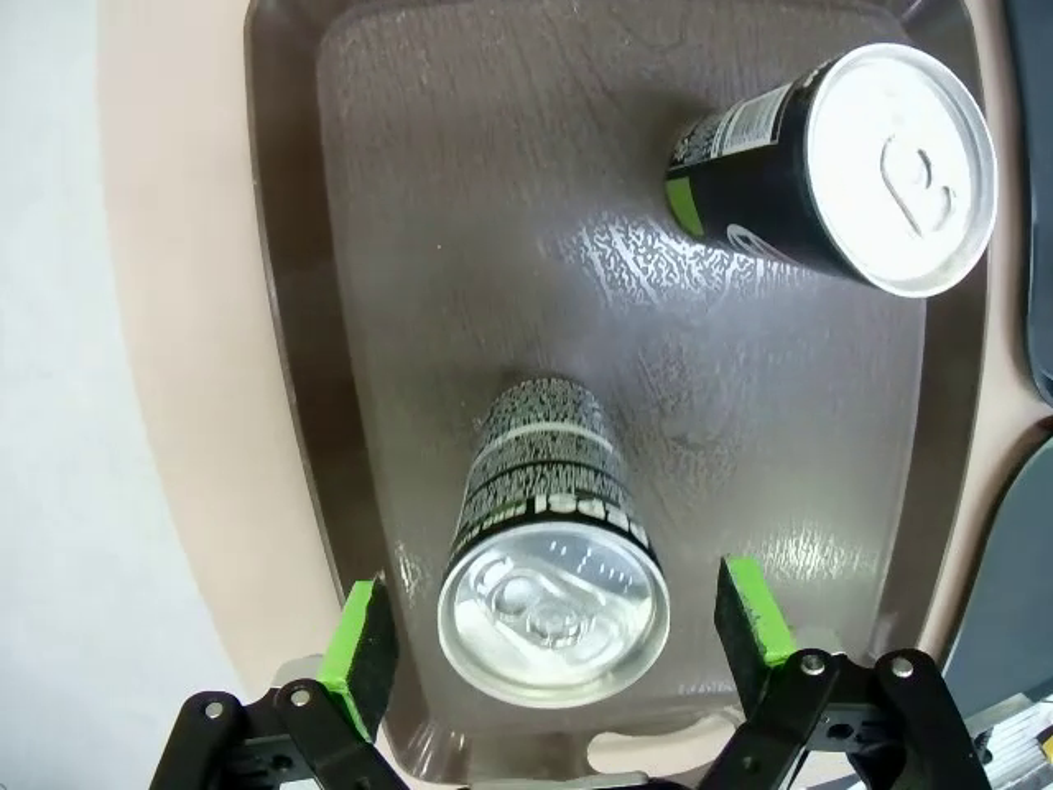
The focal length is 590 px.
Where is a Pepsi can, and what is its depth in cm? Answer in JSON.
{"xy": [552, 545], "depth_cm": 12.1}
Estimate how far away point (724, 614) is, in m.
0.13
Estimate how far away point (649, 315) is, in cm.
22.0
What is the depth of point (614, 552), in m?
0.12
